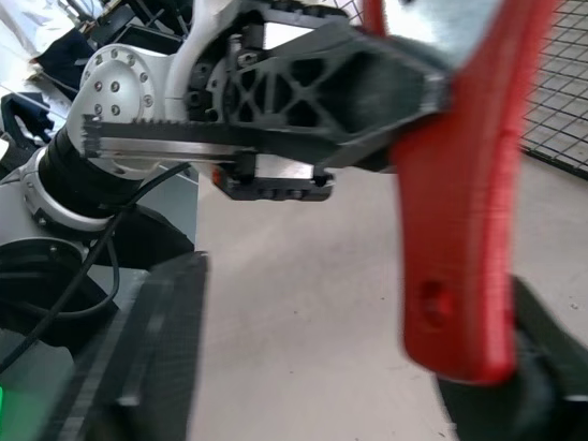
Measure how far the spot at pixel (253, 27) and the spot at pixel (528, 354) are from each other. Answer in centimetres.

10.8 centimetres.

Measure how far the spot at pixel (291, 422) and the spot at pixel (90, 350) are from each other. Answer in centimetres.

17.2 centimetres.

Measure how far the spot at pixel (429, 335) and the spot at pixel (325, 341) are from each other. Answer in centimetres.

17.6 centimetres.

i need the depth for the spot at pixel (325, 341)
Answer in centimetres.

23.4 centimetres.

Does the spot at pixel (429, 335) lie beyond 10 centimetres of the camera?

No.

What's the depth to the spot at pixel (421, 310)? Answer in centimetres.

6.7 centimetres.

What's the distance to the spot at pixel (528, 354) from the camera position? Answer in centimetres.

6.7 centimetres.

